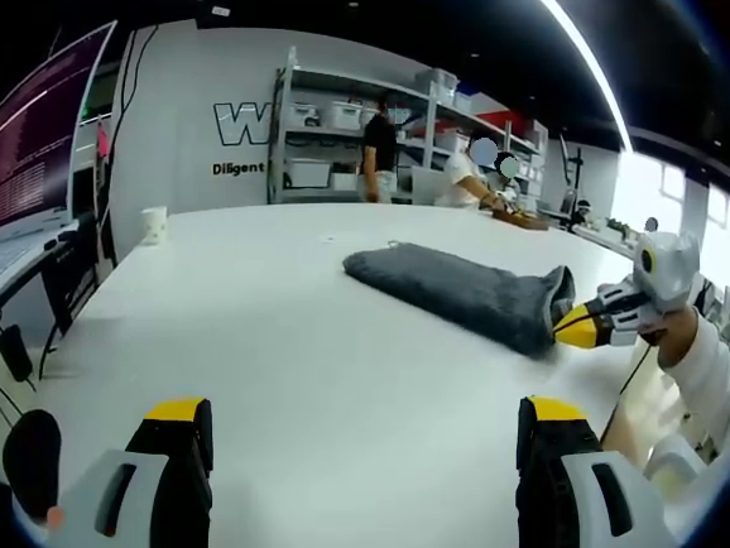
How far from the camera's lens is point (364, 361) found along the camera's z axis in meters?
0.234

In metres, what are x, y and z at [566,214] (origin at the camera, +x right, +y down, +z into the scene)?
(1.708, -0.528, 1.761)

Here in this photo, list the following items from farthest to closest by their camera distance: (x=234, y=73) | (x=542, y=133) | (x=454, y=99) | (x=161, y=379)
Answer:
(x=542, y=133)
(x=454, y=99)
(x=234, y=73)
(x=161, y=379)

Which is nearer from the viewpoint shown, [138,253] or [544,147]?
[138,253]

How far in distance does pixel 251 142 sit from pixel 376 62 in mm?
1796

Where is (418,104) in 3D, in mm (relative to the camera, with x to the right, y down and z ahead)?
(630, -1993, 2640)

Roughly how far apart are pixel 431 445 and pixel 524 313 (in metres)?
0.194

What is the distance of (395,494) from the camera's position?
0.384 feet

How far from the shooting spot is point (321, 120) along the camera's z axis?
2.123 meters

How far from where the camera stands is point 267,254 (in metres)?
0.486

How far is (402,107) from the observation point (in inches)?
113.14

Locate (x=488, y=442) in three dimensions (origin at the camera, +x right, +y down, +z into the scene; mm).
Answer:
(90, 121, 151)

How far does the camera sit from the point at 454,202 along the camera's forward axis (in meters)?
1.653

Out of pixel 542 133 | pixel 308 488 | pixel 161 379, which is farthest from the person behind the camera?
pixel 542 133

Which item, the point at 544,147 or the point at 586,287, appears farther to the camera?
the point at 544,147

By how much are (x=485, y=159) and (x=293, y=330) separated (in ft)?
6.162

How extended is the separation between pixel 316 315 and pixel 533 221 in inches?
55.29

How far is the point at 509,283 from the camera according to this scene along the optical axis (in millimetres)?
355

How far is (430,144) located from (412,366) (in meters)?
2.763

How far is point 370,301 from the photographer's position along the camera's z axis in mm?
345

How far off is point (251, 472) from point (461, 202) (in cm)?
177.0

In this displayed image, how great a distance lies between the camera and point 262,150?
7.694 ft

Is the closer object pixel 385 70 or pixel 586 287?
pixel 586 287
